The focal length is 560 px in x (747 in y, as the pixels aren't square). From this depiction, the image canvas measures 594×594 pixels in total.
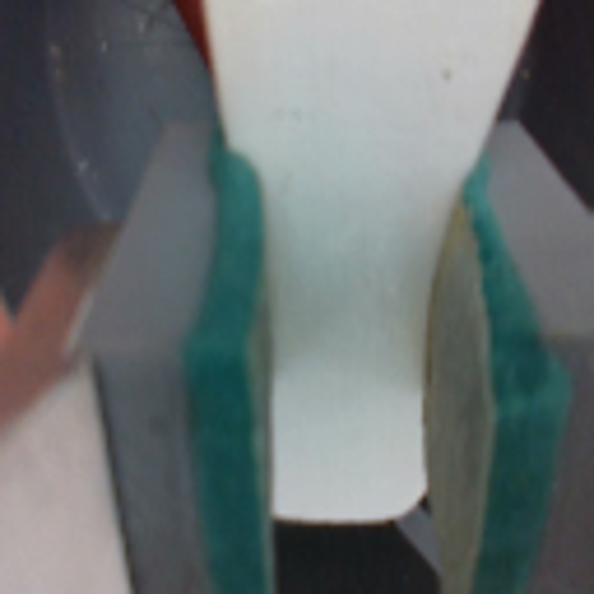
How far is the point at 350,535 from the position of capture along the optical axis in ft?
0.799

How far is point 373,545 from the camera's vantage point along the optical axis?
244 mm

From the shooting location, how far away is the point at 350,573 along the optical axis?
0.818 ft

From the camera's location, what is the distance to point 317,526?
242mm

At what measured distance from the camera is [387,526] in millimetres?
243
